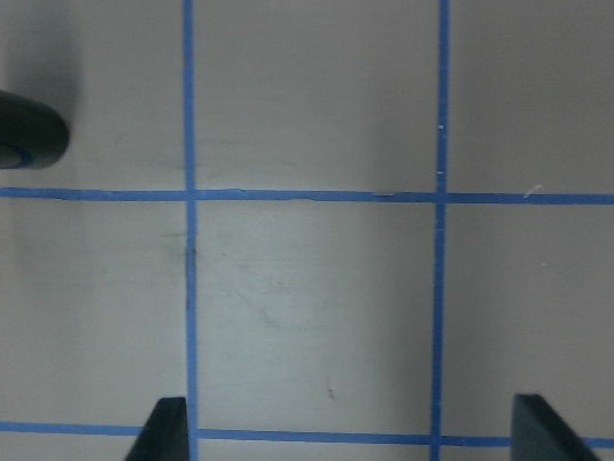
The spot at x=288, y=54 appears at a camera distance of 498 mm.
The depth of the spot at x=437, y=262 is 513 mm.
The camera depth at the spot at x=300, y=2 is 493 mm.
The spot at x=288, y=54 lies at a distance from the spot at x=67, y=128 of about 226 mm.
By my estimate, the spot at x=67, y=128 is 512 mm from the camera.
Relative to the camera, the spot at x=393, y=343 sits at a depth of 522 mm.
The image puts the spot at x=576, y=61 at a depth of 490 mm.
